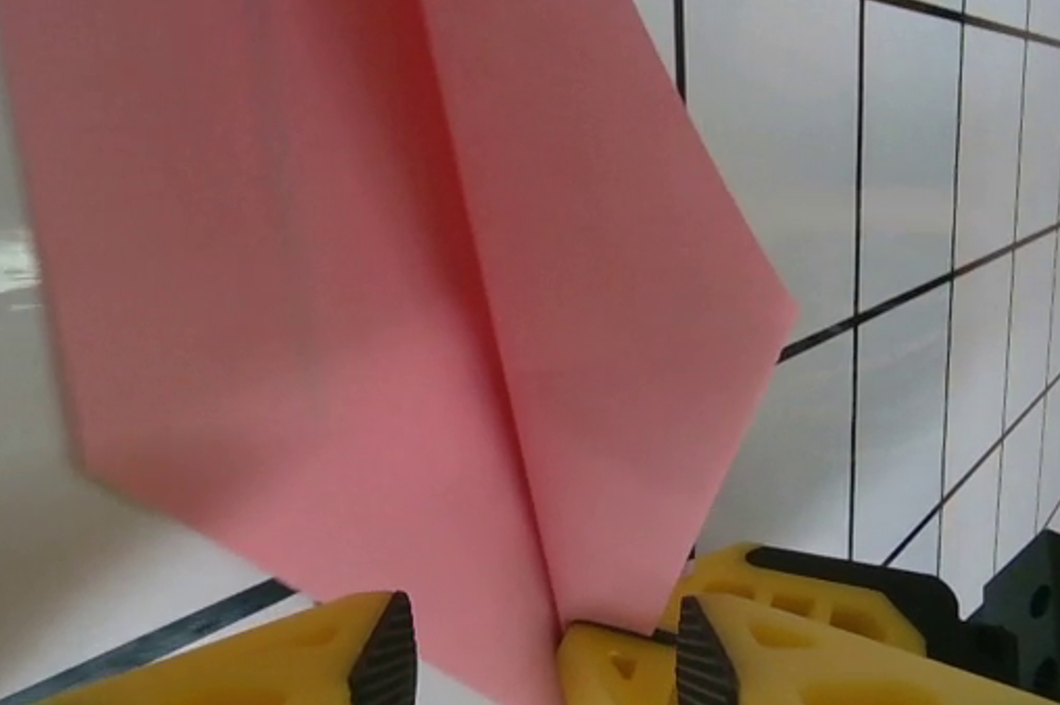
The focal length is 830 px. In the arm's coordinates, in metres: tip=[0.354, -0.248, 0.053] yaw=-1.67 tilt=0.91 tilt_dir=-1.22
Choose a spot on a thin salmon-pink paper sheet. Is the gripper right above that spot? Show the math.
Thin salmon-pink paper sheet: at (424, 313)
Where the gripper would land: (325, 541)
Offset right in the image ≈ 0.019 m
Offset up in the image ≈ 0.033 m
Image right, in the arm's axes = (cos(yaw), sin(yaw)) = (cos(-1.67), sin(-1.67)) = (-0.099, -0.995)
Image up, in the arm's axes = (-sin(yaw), cos(yaw)) = (0.995, -0.099)
Move = offset right * image right + offset up * image up = 0.019 * (-0.099, -0.995) + 0.033 * (0.995, -0.099) = (0.031, -0.022) m
Goal = tip + move = (0.354, -0.248) + (0.031, -0.022) = (0.385, -0.270) m
Distance to move = sqrt(0.031^2 + (-0.022)^2) = 0.038 m
Lined up (within 0.02 m)? 0.038 >= 0.02, so no
